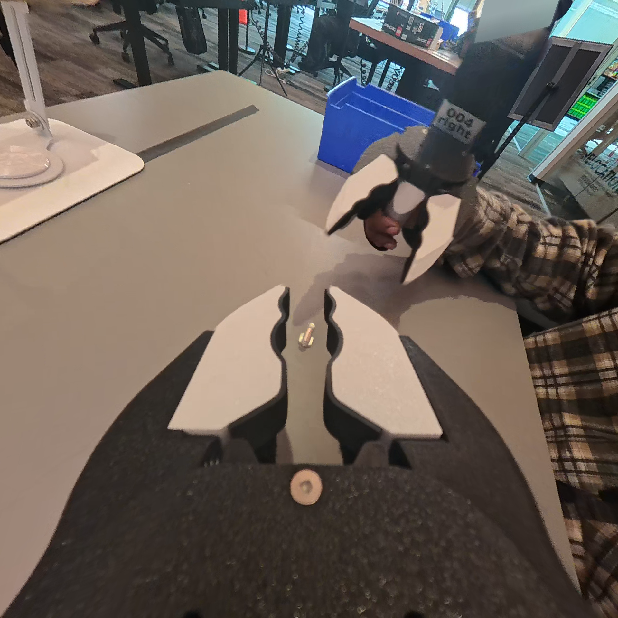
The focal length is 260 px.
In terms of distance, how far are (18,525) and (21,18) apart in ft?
1.411

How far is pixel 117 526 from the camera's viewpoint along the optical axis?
0.144 feet

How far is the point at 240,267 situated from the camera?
30.0 centimetres

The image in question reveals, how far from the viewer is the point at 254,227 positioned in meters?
0.348

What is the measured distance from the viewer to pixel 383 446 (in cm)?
6.0

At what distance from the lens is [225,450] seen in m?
0.058

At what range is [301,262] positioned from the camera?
0.331 metres

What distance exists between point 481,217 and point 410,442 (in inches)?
14.21

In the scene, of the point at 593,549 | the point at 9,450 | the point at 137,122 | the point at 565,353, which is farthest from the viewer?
the point at 137,122

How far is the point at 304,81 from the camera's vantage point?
3.434 m

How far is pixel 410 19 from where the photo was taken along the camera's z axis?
1.261 metres

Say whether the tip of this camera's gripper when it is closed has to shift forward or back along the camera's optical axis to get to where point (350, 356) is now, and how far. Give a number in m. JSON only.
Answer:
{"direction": "back", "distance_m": 0.058}

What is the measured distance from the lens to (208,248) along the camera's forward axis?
0.996ft

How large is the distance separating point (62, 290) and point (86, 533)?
10.38 inches

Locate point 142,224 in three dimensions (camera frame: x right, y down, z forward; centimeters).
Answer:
(-19.2, -9.8, 30.0)

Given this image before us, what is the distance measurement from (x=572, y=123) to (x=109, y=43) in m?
5.665

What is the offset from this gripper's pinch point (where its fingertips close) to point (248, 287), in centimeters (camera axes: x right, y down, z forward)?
(-6.6, -1.3, 14.2)

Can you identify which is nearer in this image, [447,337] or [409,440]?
[409,440]

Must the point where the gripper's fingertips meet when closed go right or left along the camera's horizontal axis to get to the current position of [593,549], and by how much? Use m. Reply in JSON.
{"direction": "right", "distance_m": 0.255}

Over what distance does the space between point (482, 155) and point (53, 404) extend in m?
2.179

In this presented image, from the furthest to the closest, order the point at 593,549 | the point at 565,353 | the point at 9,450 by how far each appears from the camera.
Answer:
the point at 565,353, the point at 593,549, the point at 9,450

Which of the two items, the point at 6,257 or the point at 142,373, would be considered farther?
the point at 6,257

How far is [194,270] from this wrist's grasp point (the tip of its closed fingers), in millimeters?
186

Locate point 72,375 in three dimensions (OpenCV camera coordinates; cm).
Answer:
(-17.8, 5.0, 19.5)

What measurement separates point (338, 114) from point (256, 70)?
3.737m

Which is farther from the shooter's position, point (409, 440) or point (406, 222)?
point (406, 222)

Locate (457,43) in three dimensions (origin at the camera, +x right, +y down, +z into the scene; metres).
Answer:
(0.931, -1.665, 1.629)
